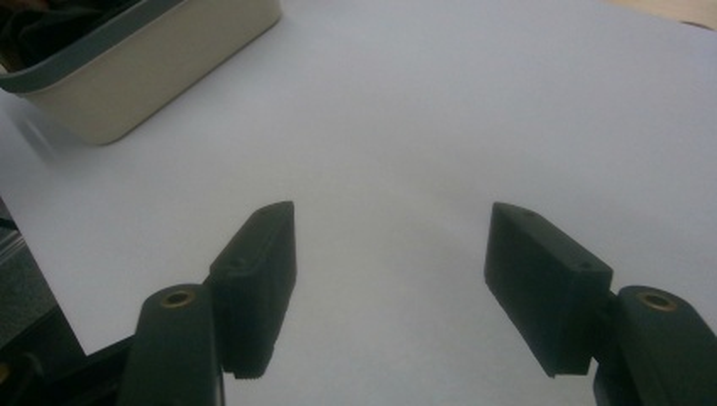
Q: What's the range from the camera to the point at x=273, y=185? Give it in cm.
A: Around 29.1 cm.
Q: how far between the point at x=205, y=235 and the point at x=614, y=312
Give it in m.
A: I get 0.265 m.
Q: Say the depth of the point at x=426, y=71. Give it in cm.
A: Its depth is about 33.2 cm.
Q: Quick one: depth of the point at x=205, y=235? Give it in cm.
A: It's roughly 27.6 cm from the lens.
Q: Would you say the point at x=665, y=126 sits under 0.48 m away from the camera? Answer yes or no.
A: yes
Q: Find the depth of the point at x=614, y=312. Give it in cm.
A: About 6.6 cm from the camera.
